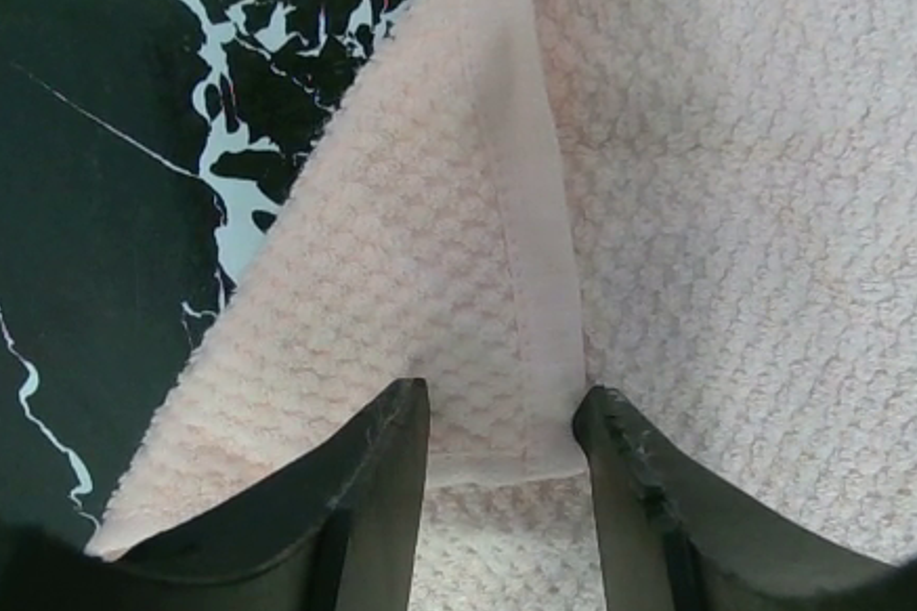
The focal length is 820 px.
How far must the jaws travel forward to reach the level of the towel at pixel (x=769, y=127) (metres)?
0.031
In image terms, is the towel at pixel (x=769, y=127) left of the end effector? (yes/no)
No.
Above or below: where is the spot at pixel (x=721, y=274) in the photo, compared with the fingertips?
Above.
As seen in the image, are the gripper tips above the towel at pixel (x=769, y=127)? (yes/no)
No.
